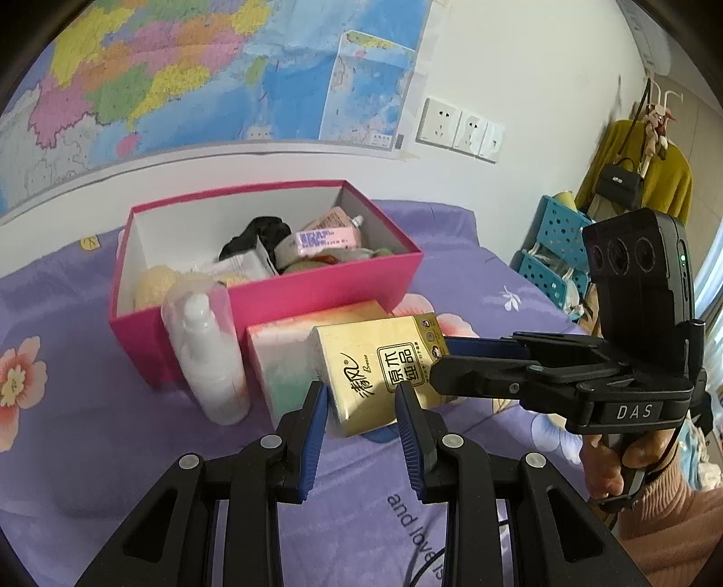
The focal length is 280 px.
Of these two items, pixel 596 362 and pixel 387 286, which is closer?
pixel 596 362

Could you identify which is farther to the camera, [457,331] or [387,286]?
[457,331]

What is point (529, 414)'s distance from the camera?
0.259 m

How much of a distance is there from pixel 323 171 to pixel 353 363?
363 millimetres

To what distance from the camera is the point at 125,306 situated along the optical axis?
0.547 ft

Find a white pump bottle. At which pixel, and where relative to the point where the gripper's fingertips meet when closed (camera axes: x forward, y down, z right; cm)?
(212, 361), offset (2.1, -0.7, -9.1)

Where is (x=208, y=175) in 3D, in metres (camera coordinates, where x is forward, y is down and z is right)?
(0.303, -0.193, -0.211)

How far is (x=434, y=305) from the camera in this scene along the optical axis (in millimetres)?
365

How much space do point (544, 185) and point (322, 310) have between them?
2.768 feet

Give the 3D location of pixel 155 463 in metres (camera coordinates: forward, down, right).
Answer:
(0.150, 0.115, -0.163)

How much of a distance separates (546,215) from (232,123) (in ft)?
2.927

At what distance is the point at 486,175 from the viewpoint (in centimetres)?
54.2

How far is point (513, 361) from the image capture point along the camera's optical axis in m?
0.112

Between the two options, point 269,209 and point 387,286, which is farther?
point 269,209

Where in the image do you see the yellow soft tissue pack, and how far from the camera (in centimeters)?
(384, 370), 13.2 centimeters

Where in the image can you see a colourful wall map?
(203, 72)

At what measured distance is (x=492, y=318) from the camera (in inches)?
14.68

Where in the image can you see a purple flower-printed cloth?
[91, 451]

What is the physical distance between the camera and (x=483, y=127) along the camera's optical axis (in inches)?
17.12

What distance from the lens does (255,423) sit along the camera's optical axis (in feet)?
0.666

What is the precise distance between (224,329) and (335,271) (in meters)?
0.102
